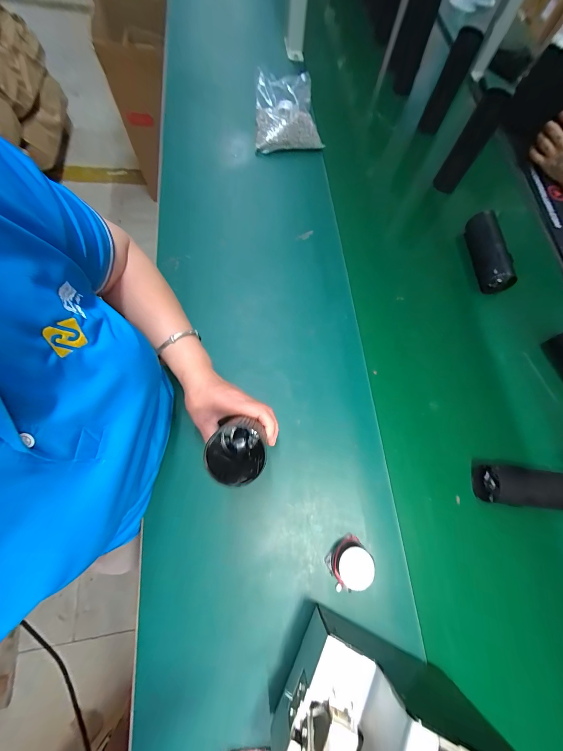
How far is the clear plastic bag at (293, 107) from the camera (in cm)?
59.0
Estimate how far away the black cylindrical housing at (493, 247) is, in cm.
56.3
